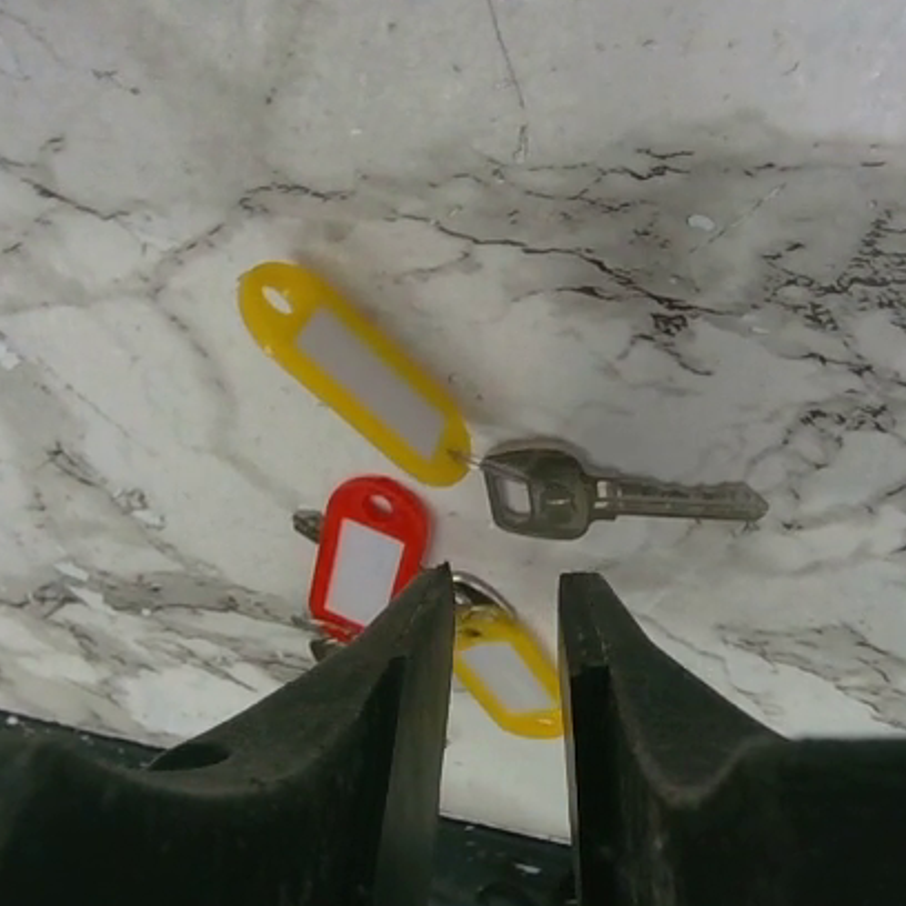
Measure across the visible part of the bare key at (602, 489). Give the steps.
Real size: about 5.1 cm
Edge pixels: (487, 489), (753, 489)
Size in the image = 753 - 487 = 266 px
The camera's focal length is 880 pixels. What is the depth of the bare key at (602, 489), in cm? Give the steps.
Distance = focal length * real size / size in the image = 880 * 5.1 / 266 = 16.9 cm
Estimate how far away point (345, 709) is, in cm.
8.5
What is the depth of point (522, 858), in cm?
27.8
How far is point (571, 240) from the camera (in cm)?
13.5
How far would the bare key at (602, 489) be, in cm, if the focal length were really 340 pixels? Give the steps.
Distance = focal length * real size / size in the image = 340 * 5.1 / 266 = 6.5 cm
